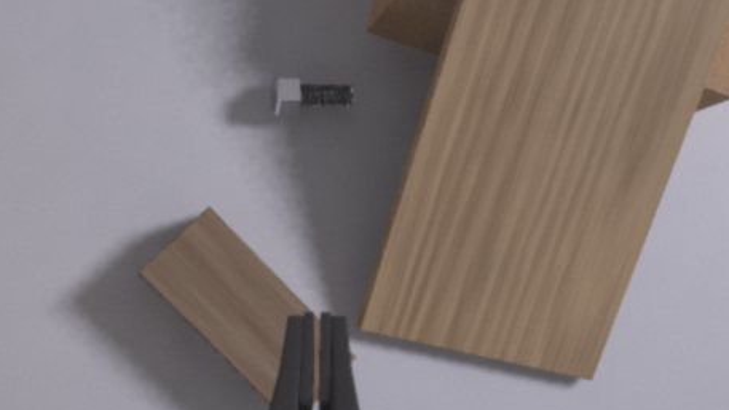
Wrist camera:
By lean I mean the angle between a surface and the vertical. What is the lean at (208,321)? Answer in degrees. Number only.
90
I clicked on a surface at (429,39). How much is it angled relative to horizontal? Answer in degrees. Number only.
90
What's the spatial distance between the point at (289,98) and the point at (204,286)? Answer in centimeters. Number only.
6.8
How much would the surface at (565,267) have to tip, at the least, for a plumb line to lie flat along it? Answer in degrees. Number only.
70
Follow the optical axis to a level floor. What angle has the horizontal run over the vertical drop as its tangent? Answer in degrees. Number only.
21
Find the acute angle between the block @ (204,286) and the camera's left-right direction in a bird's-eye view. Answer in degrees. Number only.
44
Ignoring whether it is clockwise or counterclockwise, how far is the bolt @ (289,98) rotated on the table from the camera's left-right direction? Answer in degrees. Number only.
5
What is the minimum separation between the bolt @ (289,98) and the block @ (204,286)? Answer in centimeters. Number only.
4.1
